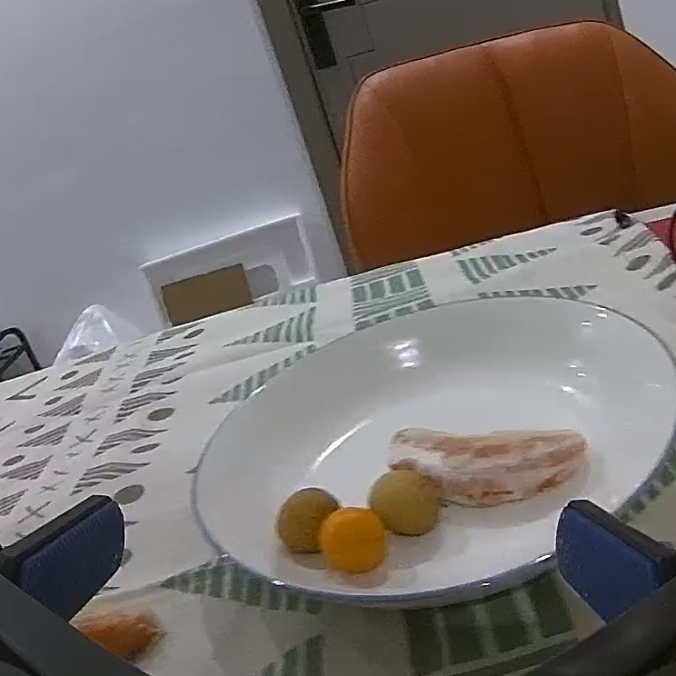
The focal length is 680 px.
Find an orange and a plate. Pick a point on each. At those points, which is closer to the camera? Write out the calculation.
Orange: pixel (350, 537), depth ≈ 24.4 cm
Plate: pixel (481, 365), depth ≈ 33.6 cm
Compare the depths: 24.4 < 33.6
Answer: orange
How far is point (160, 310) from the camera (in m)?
1.836
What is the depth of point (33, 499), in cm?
37.4
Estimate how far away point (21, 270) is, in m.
1.860
